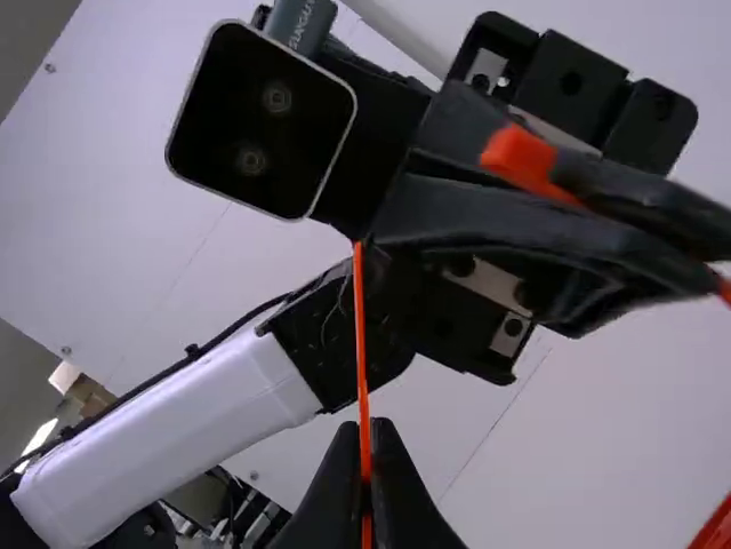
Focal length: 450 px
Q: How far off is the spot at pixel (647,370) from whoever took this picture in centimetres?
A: 56.5
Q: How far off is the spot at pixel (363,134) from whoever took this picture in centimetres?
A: 14.4
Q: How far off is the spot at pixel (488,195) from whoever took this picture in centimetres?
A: 8.4
